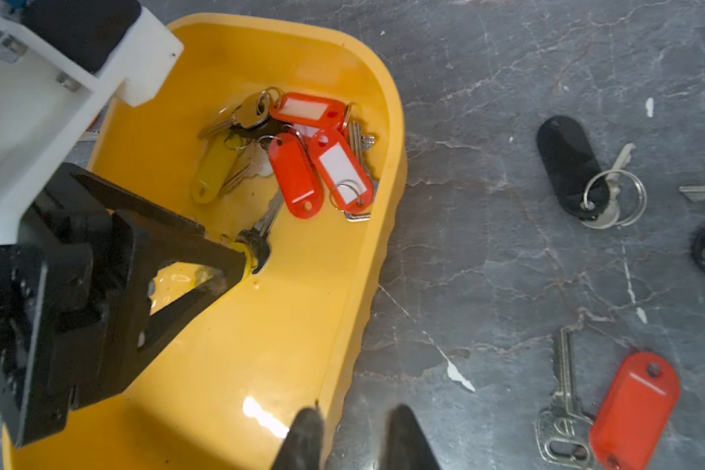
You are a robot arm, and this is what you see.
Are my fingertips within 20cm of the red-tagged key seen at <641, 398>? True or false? True
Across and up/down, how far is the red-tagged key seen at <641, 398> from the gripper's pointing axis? Right 12.1cm; down 6.4cm
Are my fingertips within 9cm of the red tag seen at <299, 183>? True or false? False
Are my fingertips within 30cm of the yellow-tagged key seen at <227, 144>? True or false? True
